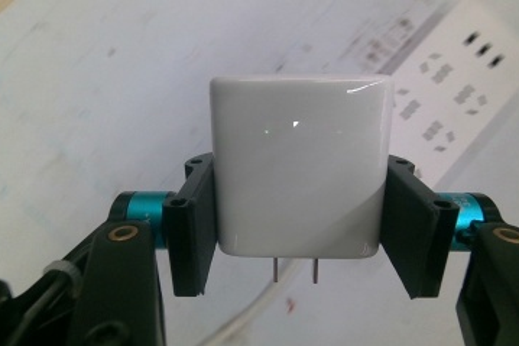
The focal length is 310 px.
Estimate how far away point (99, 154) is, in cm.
27.0
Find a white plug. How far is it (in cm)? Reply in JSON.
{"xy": [299, 126], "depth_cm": 8.4}
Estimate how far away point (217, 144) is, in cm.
8.7
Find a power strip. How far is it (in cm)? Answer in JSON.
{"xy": [460, 76], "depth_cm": 26.7}
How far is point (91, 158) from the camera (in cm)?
26.9
